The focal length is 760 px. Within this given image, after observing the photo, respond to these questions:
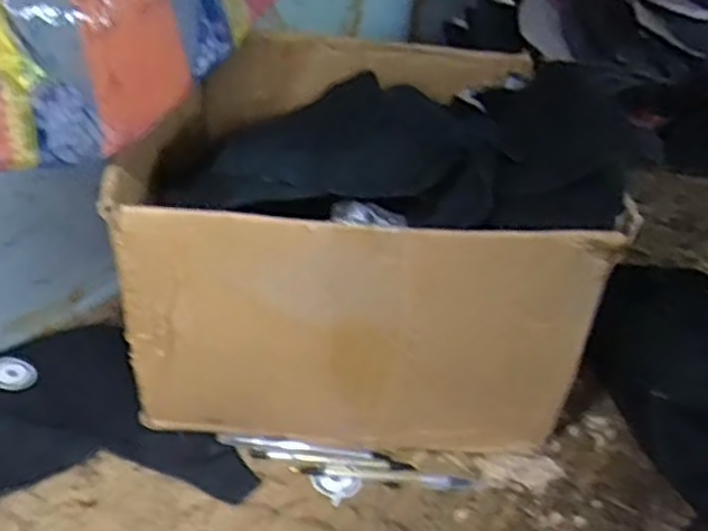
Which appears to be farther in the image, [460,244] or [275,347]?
[275,347]

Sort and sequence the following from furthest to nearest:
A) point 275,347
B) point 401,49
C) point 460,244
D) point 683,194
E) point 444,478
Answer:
point 683,194 → point 401,49 → point 444,478 → point 275,347 → point 460,244

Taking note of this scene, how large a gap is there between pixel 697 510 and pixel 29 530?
51.7cm

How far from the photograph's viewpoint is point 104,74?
490 millimetres

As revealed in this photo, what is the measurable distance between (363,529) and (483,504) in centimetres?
9.9

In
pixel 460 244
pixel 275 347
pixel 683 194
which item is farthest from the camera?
pixel 683 194

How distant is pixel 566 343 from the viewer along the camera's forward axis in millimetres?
586

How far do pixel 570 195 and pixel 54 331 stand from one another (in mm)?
509

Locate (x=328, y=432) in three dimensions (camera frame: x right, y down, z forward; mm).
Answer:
(-22, 141, 638)

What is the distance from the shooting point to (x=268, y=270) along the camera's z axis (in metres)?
0.520

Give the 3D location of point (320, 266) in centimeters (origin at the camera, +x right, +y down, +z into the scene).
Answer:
(-2.3, 0.1, 51.8)

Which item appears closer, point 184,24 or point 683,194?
point 184,24

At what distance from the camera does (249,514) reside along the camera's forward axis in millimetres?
591

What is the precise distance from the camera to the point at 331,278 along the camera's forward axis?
1.719 feet

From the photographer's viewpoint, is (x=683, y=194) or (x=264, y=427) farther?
(x=683, y=194)

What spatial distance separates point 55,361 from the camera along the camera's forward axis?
72.1 cm

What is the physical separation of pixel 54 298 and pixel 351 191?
0.365 meters

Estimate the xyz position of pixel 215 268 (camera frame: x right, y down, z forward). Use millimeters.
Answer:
(-96, 2, 521)

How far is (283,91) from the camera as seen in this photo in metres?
0.789

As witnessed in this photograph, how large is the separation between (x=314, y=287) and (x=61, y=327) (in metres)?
0.357

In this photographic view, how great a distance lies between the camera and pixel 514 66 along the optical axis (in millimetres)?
794

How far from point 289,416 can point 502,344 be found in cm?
18.2

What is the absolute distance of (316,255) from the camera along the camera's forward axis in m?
0.513
